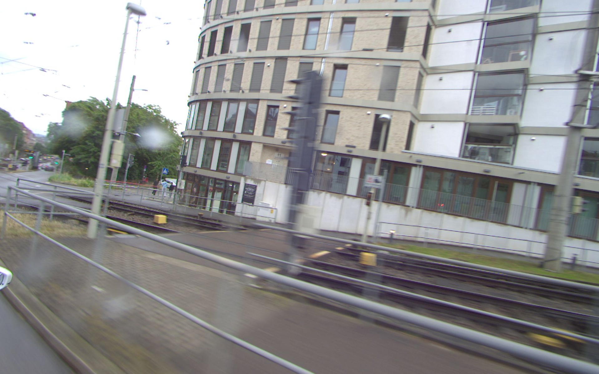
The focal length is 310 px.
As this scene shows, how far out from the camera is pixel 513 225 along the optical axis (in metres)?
16.5

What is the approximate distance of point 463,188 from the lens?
7652 cm

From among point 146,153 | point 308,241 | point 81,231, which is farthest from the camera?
point 146,153

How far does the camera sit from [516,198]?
1648 centimetres

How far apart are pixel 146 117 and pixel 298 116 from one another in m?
61.2

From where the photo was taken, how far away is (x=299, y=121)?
488 cm

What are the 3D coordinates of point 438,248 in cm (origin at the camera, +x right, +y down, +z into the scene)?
(618, 229, 1382)

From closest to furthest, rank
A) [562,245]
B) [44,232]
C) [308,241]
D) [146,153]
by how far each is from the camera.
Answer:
[308,241], [44,232], [562,245], [146,153]

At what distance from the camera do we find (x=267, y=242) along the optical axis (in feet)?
32.6

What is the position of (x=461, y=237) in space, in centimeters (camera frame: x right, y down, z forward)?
(781, 197, 1493)

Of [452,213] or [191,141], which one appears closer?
[452,213]

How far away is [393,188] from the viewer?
59.2ft

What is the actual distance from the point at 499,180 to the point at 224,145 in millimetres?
18974

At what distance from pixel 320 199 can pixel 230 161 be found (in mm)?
8644

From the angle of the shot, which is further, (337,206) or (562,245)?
(337,206)

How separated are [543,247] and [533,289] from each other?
7843 mm

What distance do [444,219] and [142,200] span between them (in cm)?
2045

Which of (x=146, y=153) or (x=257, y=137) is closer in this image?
(x=257, y=137)

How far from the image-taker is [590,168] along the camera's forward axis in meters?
19.0

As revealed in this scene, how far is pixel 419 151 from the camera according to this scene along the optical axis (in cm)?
1910

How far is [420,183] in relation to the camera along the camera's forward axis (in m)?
17.6

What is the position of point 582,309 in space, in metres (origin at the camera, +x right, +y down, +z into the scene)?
(6.46, 2.52, 7.07)

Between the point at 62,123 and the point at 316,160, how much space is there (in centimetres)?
7654
